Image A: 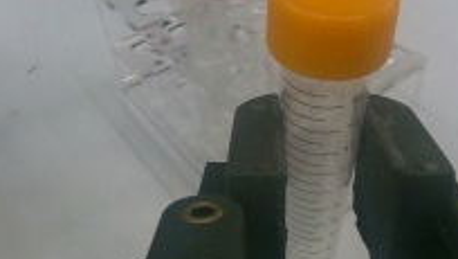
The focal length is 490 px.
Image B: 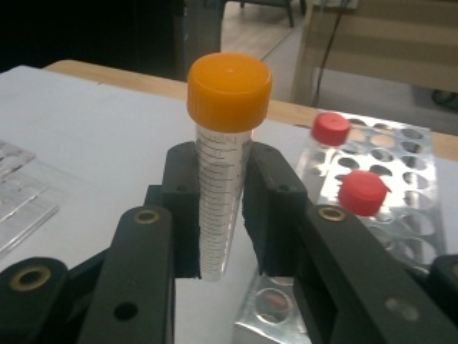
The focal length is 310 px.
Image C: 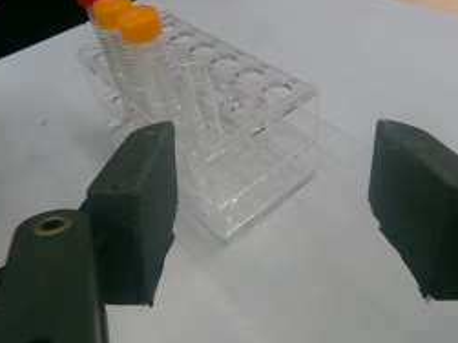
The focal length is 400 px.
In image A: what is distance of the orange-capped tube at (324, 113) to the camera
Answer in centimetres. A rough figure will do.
Maybe 8 cm.
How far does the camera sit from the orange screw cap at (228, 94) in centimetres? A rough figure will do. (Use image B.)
The camera is 7 cm from the orange screw cap at (228, 94).
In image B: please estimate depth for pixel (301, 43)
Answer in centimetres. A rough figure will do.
It's about 149 cm away.
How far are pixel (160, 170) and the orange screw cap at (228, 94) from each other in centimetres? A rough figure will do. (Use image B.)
Estimated: 30 cm.
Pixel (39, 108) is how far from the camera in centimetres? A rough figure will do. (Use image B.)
Its depth is about 45 cm.
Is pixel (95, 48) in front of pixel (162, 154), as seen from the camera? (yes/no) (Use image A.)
no
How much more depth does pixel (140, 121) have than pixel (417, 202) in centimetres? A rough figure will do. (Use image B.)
by 21 cm
